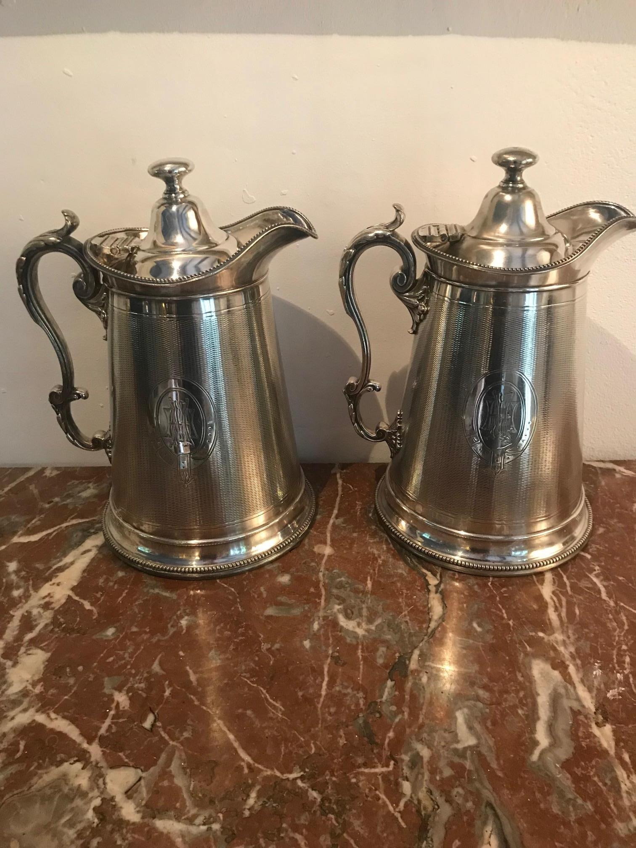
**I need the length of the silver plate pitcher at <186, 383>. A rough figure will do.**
Approximately 0.29m.

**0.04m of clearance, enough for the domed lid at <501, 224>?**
No.

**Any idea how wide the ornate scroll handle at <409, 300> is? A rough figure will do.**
Approximately 0.05m.

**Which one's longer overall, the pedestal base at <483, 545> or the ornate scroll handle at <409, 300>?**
The ornate scroll handle.

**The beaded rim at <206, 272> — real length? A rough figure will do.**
Approximately 0.15m.

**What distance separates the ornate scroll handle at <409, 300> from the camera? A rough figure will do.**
Approximately 0.58m.

